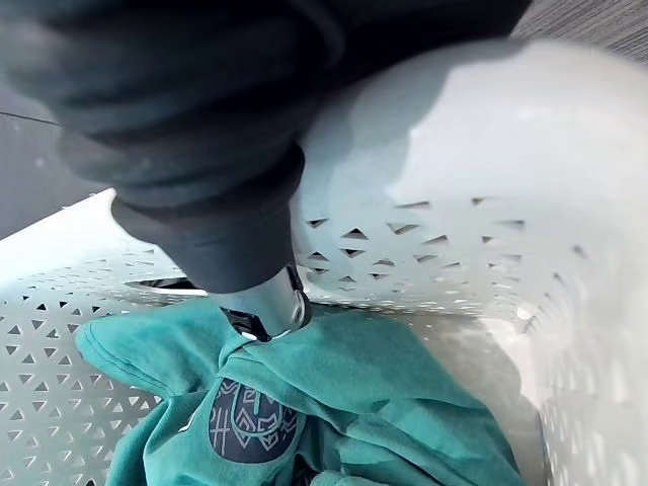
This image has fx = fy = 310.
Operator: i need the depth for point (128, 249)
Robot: 0.104 meters
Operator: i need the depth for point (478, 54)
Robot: 0.045 meters
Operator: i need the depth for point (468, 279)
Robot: 0.105 meters
